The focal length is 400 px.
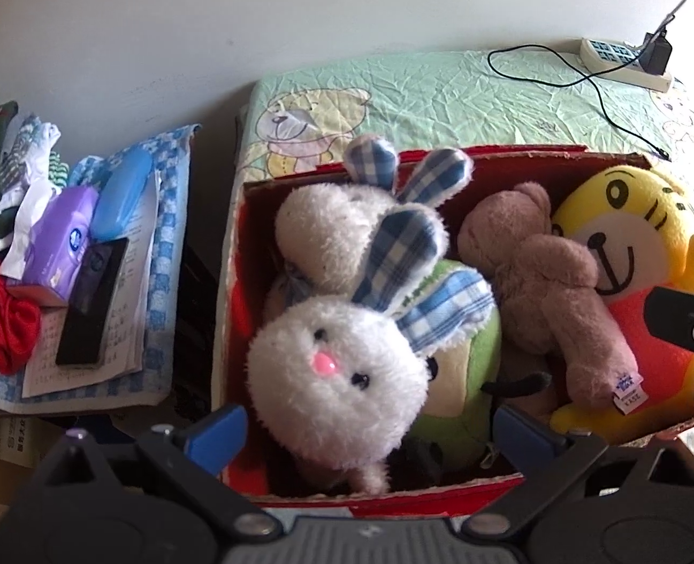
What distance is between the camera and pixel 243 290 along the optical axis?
219mm

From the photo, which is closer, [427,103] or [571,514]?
[571,514]

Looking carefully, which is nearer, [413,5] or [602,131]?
[602,131]

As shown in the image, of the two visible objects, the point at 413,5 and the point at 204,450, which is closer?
the point at 204,450

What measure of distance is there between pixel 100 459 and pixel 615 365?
0.205m

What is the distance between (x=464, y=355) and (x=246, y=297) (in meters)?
0.123

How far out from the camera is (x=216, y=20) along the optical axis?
0.469 m

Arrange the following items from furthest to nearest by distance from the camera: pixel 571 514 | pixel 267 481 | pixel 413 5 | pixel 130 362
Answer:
1. pixel 413 5
2. pixel 130 362
3. pixel 267 481
4. pixel 571 514

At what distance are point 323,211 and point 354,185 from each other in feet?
0.113

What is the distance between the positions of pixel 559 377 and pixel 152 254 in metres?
0.415

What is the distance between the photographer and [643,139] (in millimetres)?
396

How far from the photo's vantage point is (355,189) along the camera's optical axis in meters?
0.223

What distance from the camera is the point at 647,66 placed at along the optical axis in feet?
1.406

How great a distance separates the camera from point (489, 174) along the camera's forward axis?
0.780ft

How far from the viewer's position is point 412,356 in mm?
164

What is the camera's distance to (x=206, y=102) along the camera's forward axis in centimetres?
59.1

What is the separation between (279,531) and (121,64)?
0.683 meters

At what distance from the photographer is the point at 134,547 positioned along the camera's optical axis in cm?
4.5

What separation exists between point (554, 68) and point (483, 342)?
54.2cm

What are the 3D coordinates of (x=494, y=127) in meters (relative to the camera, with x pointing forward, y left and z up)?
(0.433, -0.175, 0.190)

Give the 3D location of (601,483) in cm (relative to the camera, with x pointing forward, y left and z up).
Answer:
(7.1, -6.0, -4.7)

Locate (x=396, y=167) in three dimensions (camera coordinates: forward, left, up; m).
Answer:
(0.225, -0.028, 0.067)

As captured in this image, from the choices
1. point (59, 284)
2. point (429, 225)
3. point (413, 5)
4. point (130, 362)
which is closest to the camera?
point (429, 225)
